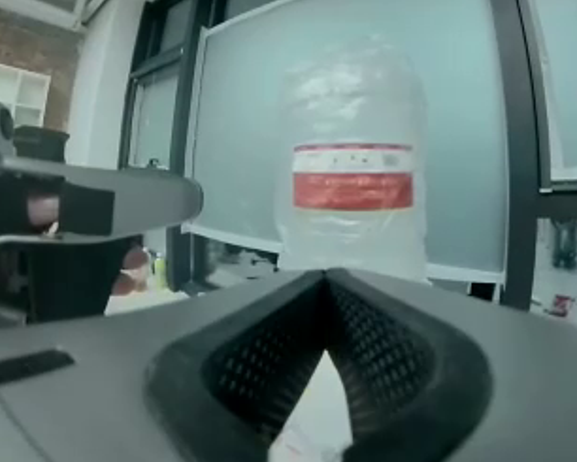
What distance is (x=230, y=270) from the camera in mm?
1665

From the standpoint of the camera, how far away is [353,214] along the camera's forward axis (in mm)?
403

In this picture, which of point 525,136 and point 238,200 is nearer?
point 525,136

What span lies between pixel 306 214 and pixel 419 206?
177 millimetres

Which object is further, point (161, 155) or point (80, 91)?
point (80, 91)

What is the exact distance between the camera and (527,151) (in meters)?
0.60

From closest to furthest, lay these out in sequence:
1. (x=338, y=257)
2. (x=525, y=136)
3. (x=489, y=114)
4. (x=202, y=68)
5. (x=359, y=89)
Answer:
1. (x=359, y=89)
2. (x=338, y=257)
3. (x=525, y=136)
4. (x=489, y=114)
5. (x=202, y=68)

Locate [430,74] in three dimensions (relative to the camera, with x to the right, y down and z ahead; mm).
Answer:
(476, -494, 768)

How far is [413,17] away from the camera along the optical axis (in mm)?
747

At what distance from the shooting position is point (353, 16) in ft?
2.89

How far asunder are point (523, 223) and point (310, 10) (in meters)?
1.18

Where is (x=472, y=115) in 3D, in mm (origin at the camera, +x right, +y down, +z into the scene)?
(574, -324, 725)

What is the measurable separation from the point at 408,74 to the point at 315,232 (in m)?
0.28

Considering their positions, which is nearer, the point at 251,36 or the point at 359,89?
the point at 359,89

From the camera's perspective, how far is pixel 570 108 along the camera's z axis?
1.763ft

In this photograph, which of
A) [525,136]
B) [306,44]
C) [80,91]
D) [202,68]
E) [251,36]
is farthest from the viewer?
[80,91]

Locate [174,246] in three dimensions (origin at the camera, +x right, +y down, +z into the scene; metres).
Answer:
(-0.665, 0.109, 1.701)

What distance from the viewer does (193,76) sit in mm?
1513

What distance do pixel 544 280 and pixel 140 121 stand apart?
2625mm

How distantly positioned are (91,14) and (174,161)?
2361 millimetres

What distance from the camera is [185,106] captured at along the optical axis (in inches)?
60.68

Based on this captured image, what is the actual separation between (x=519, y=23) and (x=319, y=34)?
2.563 ft

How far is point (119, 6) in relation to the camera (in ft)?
5.73
